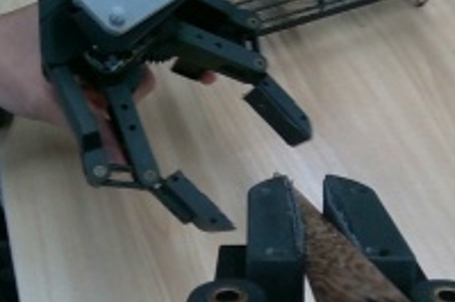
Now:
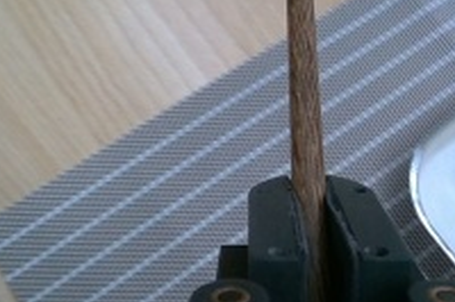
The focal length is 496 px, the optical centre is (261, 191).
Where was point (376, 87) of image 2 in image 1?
out of view
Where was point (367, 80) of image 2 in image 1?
out of view
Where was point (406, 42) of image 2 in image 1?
out of view
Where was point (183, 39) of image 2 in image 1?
out of view
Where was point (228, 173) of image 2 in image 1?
out of view
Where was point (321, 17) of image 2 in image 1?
out of view
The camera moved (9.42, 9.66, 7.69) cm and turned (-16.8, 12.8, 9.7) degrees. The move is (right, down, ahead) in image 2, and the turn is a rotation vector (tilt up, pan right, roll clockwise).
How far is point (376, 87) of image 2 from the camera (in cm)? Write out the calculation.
In image 1: out of view, so can't triangulate
Depth by eye: about 22.3 cm
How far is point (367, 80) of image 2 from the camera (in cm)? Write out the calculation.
In image 1: out of view, so can't triangulate
Depth by eye: about 22.4 cm
